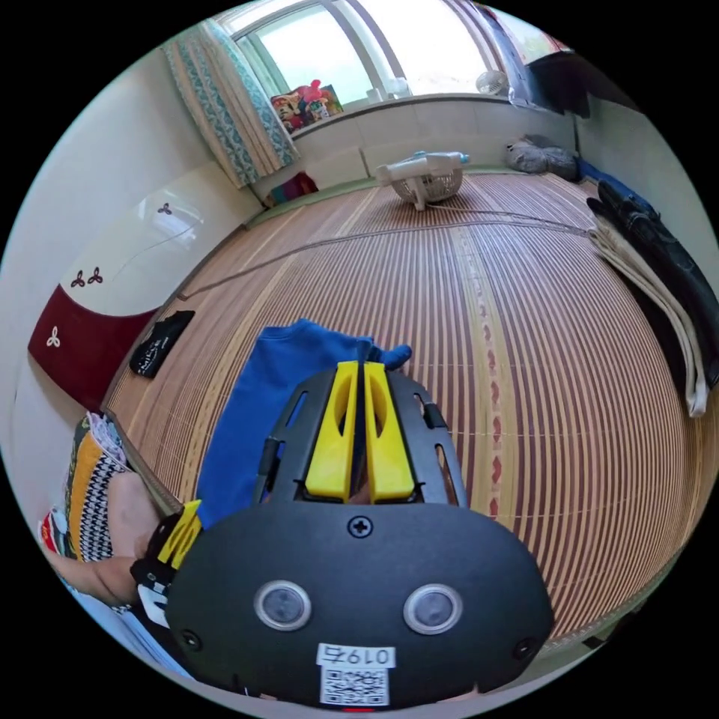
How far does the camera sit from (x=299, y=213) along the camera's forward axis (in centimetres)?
102.6

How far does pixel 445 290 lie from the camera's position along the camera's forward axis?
0.334 meters

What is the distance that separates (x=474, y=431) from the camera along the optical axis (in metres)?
0.210

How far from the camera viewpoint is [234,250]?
1.031m

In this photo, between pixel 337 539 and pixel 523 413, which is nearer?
pixel 337 539

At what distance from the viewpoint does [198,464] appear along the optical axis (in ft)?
1.027

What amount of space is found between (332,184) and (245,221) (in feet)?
2.501

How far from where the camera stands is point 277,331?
334 millimetres

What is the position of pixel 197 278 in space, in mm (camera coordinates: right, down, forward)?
(-1010, -547, 1018)

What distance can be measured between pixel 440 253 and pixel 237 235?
158.7cm

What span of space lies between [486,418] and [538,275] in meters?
0.292

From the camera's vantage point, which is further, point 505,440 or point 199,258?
point 199,258

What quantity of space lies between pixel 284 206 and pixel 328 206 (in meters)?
0.699

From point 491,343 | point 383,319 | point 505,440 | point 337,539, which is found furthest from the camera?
point 383,319

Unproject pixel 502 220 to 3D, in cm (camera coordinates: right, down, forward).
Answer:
(38.9, -39.0, 40.4)

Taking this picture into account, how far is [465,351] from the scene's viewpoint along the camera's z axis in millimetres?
263

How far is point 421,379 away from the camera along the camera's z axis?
0.268 meters

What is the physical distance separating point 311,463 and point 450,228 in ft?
1.961

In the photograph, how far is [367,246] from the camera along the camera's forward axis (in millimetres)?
502

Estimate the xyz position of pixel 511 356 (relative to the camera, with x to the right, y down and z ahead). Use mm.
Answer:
(201, -11, 232)

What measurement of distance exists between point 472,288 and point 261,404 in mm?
389

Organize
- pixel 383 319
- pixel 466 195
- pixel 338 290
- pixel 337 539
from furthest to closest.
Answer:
pixel 466 195, pixel 338 290, pixel 383 319, pixel 337 539

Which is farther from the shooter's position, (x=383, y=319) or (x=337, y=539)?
(x=383, y=319)
